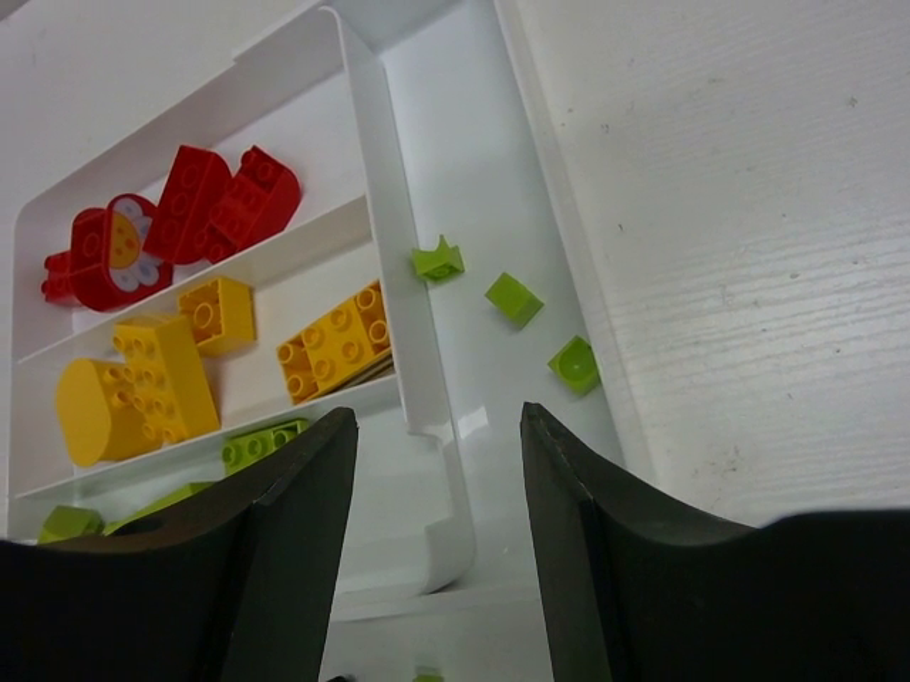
If a flashlight at the yellow brick at (x=165, y=370) were aimed straight at the green brick at (x=506, y=294), which way across the photo would its beam point, right or left?
Right.

For an observer opposite the camera and looking at it, does the green brick at (x=506, y=294) appear to the left of the yellow brick at (x=165, y=370)?
Yes.

